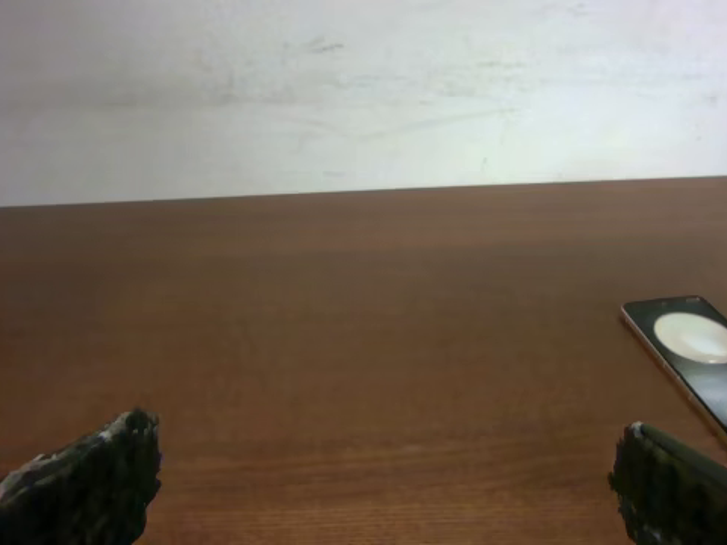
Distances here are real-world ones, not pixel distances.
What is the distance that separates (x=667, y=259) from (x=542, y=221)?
5.09 inches

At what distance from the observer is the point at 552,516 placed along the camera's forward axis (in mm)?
251

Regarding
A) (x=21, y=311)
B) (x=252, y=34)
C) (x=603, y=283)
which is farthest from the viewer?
(x=252, y=34)

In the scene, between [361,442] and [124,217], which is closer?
[361,442]

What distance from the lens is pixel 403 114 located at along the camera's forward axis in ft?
1.88

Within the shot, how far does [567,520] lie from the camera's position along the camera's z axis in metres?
0.25

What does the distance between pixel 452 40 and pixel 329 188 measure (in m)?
0.22

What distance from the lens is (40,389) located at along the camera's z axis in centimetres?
36.5

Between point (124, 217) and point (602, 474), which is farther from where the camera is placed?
point (124, 217)

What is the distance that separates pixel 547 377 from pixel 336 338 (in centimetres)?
16.0

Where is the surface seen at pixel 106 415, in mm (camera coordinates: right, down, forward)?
(-171, 96, 338)

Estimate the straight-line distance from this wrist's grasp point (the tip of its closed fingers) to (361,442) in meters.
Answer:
0.22

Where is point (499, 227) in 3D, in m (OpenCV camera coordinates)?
(0.147, -0.048, 0.524)

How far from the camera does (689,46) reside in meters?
0.52

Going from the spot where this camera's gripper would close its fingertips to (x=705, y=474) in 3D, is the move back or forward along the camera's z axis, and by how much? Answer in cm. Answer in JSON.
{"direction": "back", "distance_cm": 2.4}

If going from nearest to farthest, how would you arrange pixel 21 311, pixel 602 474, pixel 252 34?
pixel 602 474 → pixel 21 311 → pixel 252 34

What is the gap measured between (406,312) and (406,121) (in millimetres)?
271

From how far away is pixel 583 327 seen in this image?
0.38 metres

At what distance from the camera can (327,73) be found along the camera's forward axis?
55.3cm

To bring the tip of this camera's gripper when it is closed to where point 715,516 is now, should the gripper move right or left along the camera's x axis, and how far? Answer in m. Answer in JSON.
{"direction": "right", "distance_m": 0.046}

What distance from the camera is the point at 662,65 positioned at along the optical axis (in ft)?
1.75

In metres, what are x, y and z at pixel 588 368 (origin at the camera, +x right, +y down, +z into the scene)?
(0.160, 0.068, 0.338)

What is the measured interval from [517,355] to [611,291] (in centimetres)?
12.4

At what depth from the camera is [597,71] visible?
1.768 ft

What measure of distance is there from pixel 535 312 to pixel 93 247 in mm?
461

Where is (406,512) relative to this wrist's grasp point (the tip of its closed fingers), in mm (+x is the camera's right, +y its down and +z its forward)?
(18, 95, 167)

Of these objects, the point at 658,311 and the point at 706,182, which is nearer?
the point at 658,311
